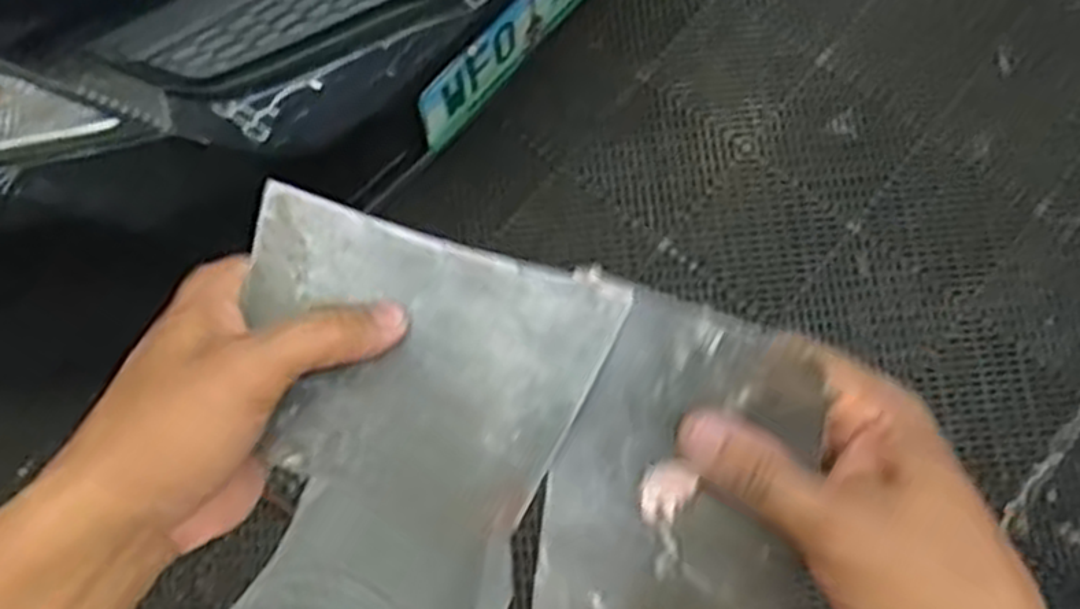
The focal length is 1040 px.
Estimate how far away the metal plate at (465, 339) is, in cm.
39.0
